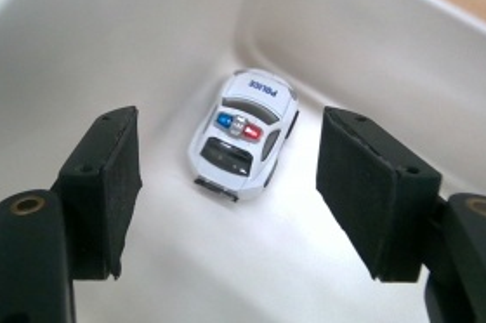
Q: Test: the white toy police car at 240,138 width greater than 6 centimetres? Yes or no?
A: no
